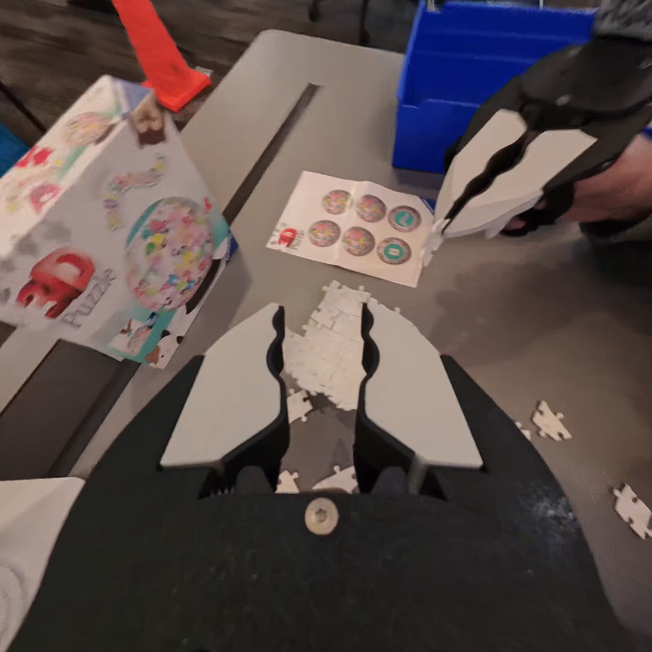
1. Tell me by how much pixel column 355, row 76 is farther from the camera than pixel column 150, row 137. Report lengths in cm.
28.4
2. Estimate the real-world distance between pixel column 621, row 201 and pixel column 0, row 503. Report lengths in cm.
62.8
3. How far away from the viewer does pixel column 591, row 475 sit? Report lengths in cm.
27.3
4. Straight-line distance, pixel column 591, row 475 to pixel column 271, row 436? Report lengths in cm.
36.5
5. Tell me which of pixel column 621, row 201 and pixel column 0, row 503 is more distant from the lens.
pixel column 0, row 503
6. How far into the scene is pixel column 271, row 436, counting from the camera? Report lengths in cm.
6.9
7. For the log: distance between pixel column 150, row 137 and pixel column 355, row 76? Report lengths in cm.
46.0
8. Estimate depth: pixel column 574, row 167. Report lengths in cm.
15.7
